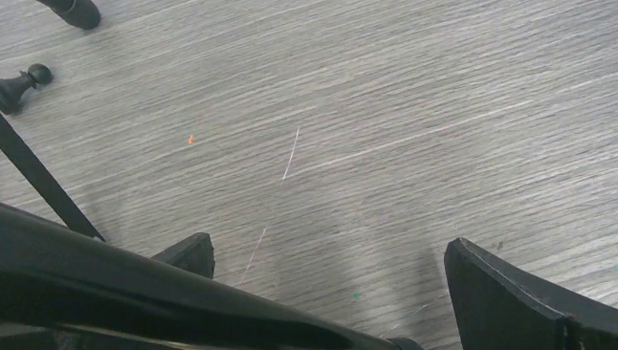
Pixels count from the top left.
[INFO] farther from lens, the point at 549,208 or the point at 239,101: the point at 239,101
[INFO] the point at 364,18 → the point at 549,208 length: 135 mm
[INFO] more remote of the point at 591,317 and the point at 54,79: the point at 54,79
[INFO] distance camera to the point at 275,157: 203 mm
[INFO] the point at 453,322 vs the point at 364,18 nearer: the point at 453,322
